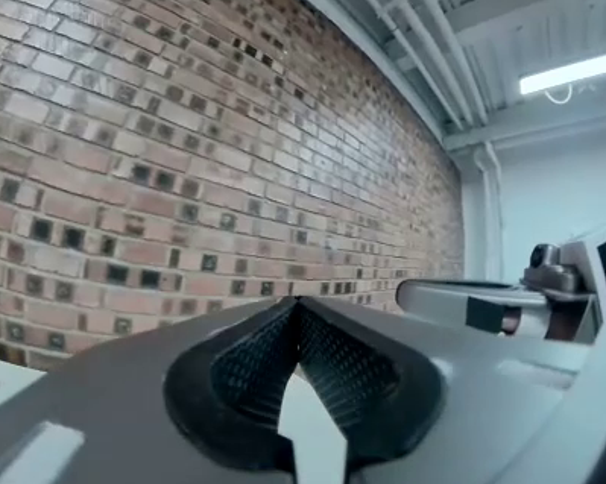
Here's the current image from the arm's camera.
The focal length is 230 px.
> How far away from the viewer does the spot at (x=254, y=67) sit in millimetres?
About 632 mm
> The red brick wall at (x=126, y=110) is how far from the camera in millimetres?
About 410 mm
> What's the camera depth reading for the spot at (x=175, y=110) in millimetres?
About 490 mm
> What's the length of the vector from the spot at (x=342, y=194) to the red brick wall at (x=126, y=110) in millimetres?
About 816 mm
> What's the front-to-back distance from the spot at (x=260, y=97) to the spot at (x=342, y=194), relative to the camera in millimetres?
About 289 mm
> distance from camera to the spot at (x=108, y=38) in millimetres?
About 328 mm
